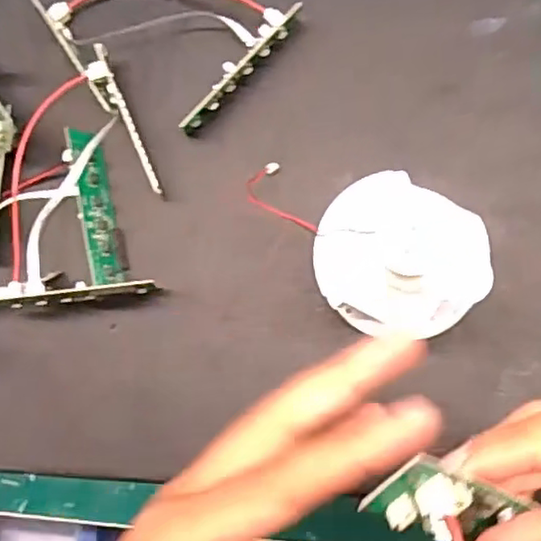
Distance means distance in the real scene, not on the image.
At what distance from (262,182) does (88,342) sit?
0.121m

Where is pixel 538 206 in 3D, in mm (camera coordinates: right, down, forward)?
(126, -30, 305)

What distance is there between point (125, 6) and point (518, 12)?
0.203 meters

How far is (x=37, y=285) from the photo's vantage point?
1.031 ft

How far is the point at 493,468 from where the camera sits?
171 mm

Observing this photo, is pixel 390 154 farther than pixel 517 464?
Yes

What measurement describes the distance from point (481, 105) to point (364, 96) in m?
0.057

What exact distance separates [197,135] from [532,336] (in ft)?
0.625

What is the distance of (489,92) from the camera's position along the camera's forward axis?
1.034ft

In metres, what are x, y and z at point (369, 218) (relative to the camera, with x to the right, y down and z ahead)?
(0.043, -0.022, 0.279)

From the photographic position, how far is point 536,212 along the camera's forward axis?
0.305 m

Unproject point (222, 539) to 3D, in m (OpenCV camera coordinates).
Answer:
(-0.014, 0.078, 0.184)

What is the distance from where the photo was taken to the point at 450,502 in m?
0.164

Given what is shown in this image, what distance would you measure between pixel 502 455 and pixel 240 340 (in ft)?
0.552

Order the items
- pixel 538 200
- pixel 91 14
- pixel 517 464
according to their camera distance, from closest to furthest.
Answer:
pixel 517 464 < pixel 538 200 < pixel 91 14

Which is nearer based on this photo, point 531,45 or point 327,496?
point 327,496

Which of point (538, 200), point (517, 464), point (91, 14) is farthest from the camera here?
point (91, 14)

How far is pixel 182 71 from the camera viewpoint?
34.4cm

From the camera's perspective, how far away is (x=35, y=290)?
314mm

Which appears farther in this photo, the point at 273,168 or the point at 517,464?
the point at 273,168

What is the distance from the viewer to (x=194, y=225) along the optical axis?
13.01 inches

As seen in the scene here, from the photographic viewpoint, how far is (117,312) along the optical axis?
0.335 m

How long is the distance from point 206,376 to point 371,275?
99mm
